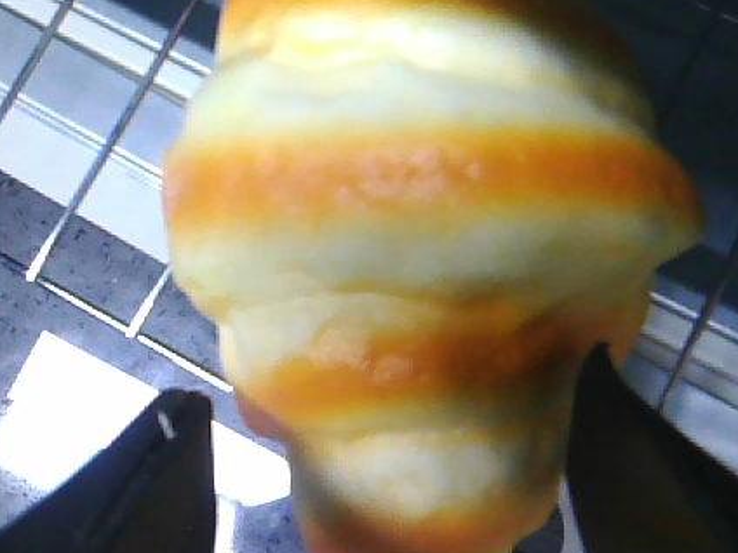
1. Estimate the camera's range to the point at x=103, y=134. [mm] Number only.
209
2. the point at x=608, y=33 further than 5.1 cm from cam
yes
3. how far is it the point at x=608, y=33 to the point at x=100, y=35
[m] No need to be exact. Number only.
0.14
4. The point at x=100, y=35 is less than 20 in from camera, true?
yes
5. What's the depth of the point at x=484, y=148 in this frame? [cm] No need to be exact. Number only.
10
